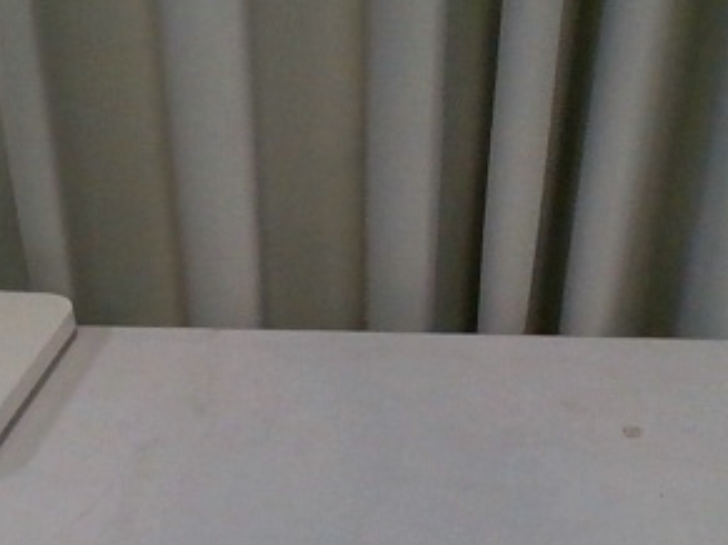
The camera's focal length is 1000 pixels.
In the real scene, the surface at x=391, y=373 and the surface at x=516, y=38 are separated by 175mm, point to point.
Between the surface at x=379, y=8 and the surface at x=656, y=161, the distance is 165mm.
The depth of the surface at x=36, y=216 is 563mm.
Between the surface at x=201, y=431 and the surface at x=656, y=161, the nearer to the camera turns out to be the surface at x=201, y=431.
As the crow flies, the surface at x=201, y=431 to the surface at x=36, y=216 is 188mm.
